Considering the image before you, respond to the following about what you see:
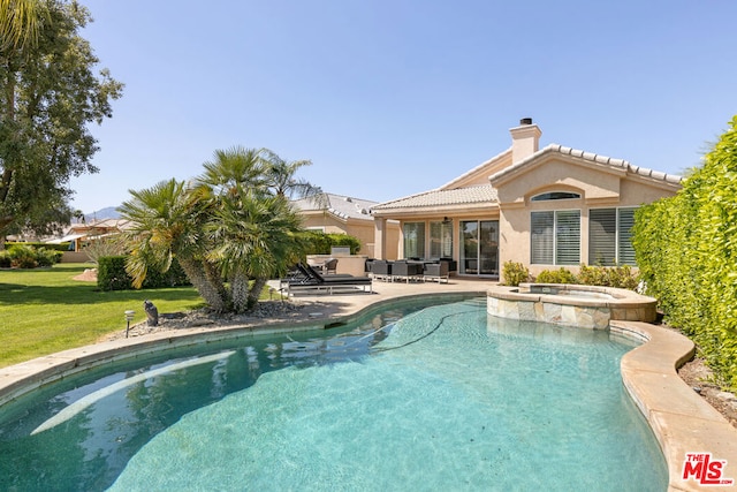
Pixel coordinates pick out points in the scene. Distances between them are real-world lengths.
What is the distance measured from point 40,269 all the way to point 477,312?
36.0 m

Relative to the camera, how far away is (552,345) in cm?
941

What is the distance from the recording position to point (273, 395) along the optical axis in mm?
6488

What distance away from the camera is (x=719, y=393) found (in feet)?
17.3

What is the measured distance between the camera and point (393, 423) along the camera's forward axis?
541cm

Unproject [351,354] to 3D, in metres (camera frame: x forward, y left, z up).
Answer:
(8.71, 0.38, -2.43)

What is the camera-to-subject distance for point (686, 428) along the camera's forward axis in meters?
4.10

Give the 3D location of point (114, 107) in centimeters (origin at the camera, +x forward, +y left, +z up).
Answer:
(2217, 1453, 791)

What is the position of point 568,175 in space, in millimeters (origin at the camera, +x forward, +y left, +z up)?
(17031, -8784, 3088)

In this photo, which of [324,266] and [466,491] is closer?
[466,491]

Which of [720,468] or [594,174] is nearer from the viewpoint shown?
[720,468]

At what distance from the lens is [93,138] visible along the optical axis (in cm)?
2050

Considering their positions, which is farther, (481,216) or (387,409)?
(481,216)

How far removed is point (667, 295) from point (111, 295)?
18.4 m

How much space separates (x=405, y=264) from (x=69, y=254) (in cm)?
4140

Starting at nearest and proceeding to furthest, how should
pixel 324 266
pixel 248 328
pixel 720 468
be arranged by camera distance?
1. pixel 720 468
2. pixel 248 328
3. pixel 324 266

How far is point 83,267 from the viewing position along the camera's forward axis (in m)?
32.1

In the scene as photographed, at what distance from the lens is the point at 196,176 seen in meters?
11.3

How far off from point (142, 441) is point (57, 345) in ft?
14.7

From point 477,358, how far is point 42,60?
2234 centimetres

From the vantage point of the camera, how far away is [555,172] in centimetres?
1731

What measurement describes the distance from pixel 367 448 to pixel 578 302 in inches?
340

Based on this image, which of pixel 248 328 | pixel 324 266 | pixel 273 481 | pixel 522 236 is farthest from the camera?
pixel 324 266
